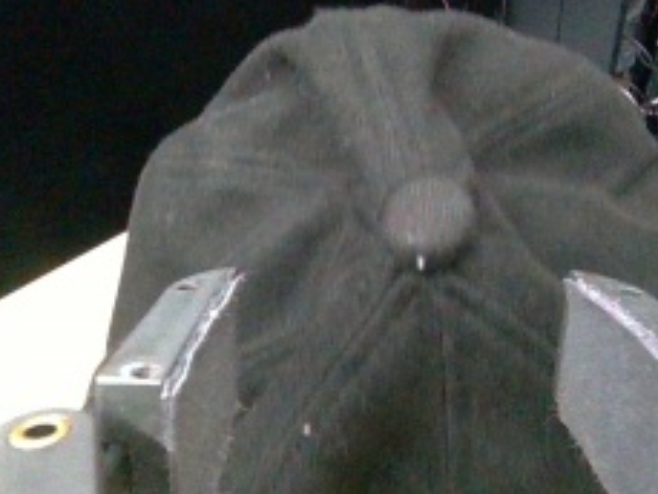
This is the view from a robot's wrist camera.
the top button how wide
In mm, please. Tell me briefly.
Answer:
I'd put it at 19 millimetres.
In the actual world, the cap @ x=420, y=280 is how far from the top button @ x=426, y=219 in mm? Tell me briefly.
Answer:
I get 13 millimetres.
